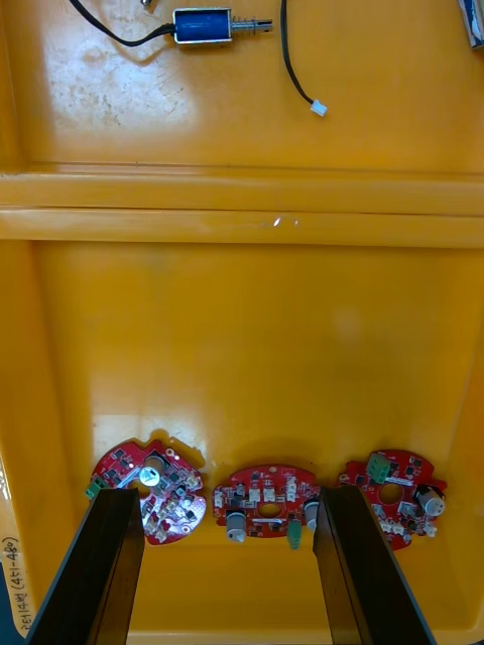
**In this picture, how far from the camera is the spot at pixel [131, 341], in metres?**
About 0.27 m from the camera.

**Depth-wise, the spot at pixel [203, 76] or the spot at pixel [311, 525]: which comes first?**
Looks like the spot at pixel [203, 76].

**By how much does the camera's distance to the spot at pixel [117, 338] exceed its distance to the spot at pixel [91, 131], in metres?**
Close to 0.04 m.

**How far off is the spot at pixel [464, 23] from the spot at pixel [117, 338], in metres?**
My estimate is 0.28 m.

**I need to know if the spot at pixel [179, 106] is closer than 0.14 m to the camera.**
no

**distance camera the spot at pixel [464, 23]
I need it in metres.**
Roughly 0.21 m.

